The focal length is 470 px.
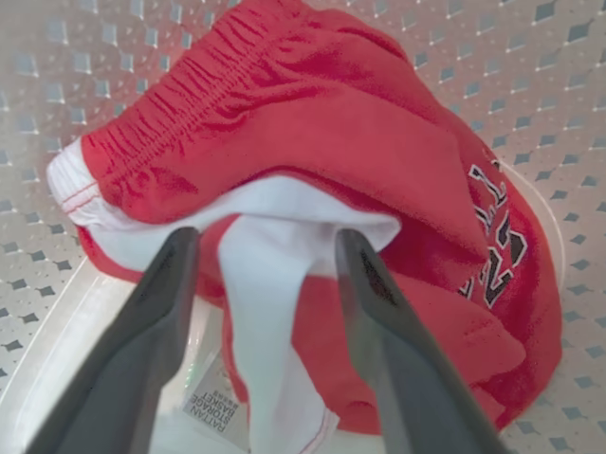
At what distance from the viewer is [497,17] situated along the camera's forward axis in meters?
0.16

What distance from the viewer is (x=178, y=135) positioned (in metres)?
0.13

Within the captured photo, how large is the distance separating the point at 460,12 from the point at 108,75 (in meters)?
0.12

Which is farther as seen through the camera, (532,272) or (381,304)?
(532,272)

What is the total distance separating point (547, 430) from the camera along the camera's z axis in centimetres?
19.0

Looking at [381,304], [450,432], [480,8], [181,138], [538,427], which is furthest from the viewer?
[538,427]

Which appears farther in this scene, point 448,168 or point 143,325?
point 448,168

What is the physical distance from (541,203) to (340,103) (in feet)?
0.44

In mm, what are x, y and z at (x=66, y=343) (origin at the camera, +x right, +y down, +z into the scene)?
(-101, 50, 190)

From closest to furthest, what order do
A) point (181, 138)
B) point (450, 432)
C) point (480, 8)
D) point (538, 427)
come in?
point (450, 432) < point (181, 138) < point (480, 8) < point (538, 427)

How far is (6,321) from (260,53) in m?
0.13

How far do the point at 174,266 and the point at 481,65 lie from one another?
5.89 inches

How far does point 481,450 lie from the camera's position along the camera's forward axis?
65mm

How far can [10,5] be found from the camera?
0.10 meters

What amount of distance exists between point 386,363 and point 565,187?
0.541 feet

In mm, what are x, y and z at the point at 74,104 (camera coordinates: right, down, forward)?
(-68, -36, 131)

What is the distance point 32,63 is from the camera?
0.11 metres

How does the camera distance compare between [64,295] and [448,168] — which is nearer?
[448,168]

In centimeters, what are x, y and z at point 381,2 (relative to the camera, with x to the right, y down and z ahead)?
(2.9, -8.4, 17.4)

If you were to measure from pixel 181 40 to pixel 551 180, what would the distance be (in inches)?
6.44

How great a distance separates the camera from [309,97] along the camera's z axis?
132mm

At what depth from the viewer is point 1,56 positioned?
102 millimetres

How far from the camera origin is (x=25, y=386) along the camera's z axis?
0.18 m
